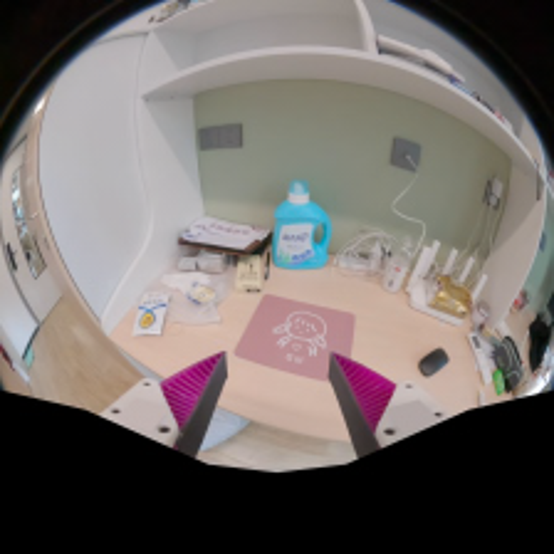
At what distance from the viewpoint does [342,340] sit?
498 mm

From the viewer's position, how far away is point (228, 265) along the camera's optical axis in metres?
0.703

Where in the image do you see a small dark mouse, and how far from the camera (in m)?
(434,362), 0.397 m

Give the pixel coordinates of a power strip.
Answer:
(394, 275)

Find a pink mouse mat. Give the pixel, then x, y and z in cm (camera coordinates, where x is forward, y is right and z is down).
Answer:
(293,337), at (50.6, 3.8, 14.7)

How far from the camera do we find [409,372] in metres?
0.411

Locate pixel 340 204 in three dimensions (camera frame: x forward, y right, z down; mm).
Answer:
(646, 200, -231)

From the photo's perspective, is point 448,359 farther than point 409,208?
No

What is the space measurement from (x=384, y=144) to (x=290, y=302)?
53.9 cm

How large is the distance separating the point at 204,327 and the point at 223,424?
1.878 ft

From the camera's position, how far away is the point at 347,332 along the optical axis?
51.5cm

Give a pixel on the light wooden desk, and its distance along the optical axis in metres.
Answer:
(273, 411), 0.367 metres

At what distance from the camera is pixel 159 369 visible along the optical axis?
42.0cm

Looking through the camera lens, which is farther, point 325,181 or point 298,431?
point 325,181

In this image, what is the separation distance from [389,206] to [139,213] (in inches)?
30.02

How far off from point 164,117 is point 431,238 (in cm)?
95.4

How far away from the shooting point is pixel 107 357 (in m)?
1.148

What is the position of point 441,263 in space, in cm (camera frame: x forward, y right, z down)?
(62.2, 60.1, -4.7)

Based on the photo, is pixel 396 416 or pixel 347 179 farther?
pixel 347 179

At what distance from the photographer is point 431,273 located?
0.574 meters

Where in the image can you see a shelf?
[273, 70]

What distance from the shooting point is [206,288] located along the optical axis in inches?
22.91
